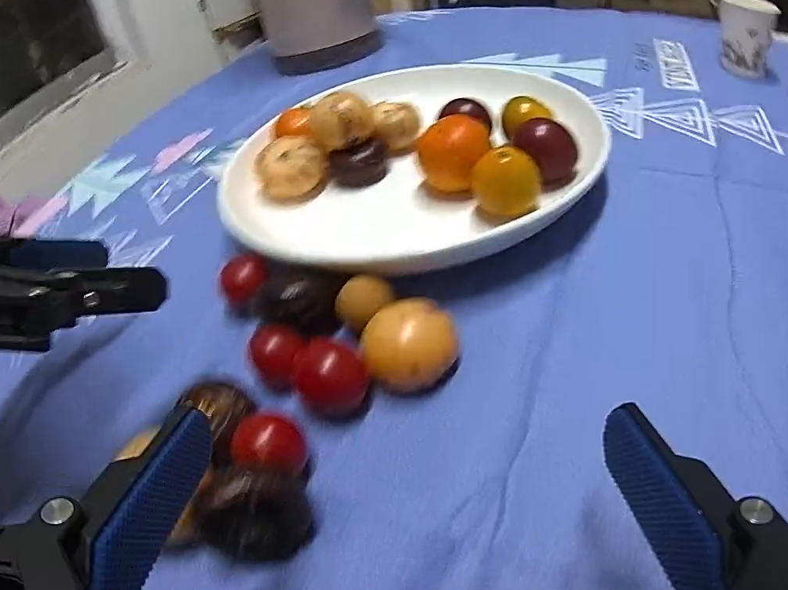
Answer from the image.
Can I get the width of the red fruit at x=328, y=376?
Answer:
0.032 metres
Please identify which of the white plate and the red fruit at x=328, y=376 is nearest the camera.
Answer:
the red fruit
Estimate the distance from the camera to the paper cup.
Answer:
0.348 metres
